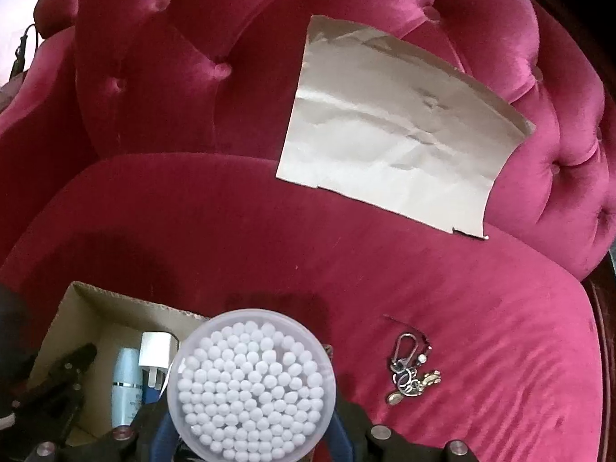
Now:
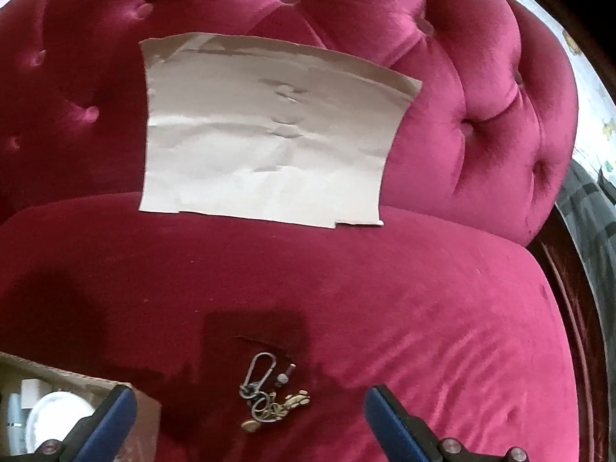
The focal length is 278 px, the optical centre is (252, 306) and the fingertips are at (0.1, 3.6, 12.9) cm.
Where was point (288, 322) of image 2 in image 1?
[423, 310]
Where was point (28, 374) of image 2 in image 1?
[149, 326]
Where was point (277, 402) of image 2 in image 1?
[417, 379]
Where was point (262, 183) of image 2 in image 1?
[395, 178]
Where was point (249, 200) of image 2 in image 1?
[383, 191]
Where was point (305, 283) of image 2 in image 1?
[432, 278]
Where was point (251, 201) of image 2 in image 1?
[385, 193]
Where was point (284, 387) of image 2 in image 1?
[422, 367]
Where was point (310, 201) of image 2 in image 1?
[432, 204]
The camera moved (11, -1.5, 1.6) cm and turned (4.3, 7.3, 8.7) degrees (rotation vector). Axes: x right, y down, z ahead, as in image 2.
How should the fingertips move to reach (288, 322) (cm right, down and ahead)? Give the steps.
Same point in image 1: (423, 310)
Lens distortion: too large to triangulate
Estimated depth ~ 25.2 cm
Right of the camera = (x - centre x) * depth / focal length = (288 - 252) * 25.2 / 278 = 3.3 cm
Down from the camera = (y - centre y) * depth / focal length = (322 - 306) * 25.2 / 278 = 1.5 cm
From the fingertips = (right, down, depth) - fingertips = (3.3, 1.5, 25.2) - (0.1, 3.6, 12.9) = (3.2, -2.1, 12.3) cm
Between the fingers? no
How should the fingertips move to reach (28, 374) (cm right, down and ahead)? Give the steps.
Same point in image 1: (149, 326)
Lens distortion: too large to triangulate
Estimated depth ~ 20.2 cm
Right of the camera ~ -22.2 cm
Down from the camera ~ 6.7 cm
From the fingertips = (right, down, depth) - fingertips = (-22.2, 6.7, 20.2) - (0.1, 3.6, 12.9) = (-22.3, 3.1, 7.3) cm
Between the fingers? no
